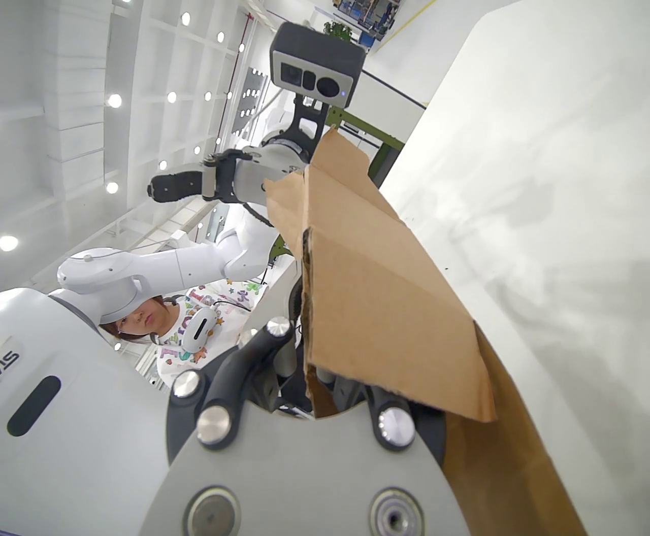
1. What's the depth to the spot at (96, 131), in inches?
144.9
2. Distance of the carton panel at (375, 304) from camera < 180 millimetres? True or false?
true
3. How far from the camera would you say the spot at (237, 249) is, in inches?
20.2
